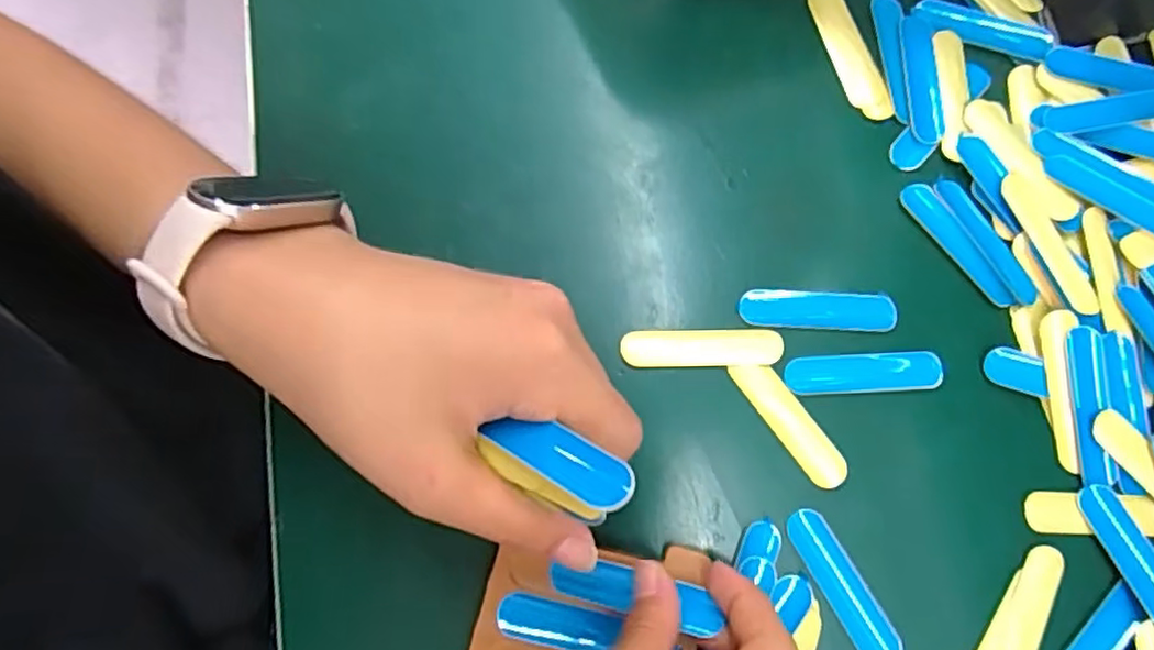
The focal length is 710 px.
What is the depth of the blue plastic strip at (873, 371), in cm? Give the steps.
Edges: (782, 378), (943, 370)
Real size ≈ 6.3 cm
Size in pixels = √((943 − 782)² + (378 − 370)²) = 161 px
Depth = focal length × real size ÷ size in pixels = 710 × 6.3 ÷ 161 = 27.8 cm
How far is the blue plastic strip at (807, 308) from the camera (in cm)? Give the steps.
Edges: (737, 307), (897, 315)
Real size ≈ 6.5 cm
Size in pixels = √((897 − 737)² + (315 − 307)²) = 160 px
Depth = focal length × real size ÷ size in pixels = 710 × 6.5 ÷ 160 = 28.8 cm
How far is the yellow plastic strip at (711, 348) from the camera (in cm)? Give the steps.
Edges: (619, 350), (784, 347)
Real size ≈ 6.5 cm
Size in pixels = √((784 − 619)² + (350 − 347)²) = 165 px
Depth = focal length × real size ÷ size in pixels = 710 × 6.5 ÷ 165 = 28.0 cm
